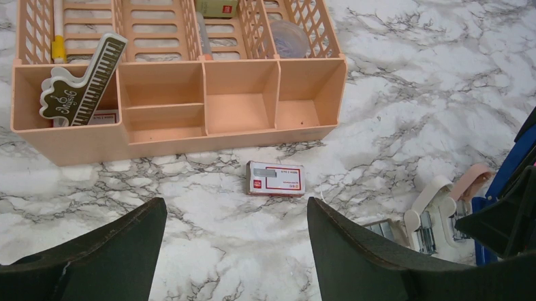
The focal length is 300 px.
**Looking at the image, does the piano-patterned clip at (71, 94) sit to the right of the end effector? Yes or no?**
no

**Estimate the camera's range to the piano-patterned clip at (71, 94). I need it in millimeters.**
260 mm

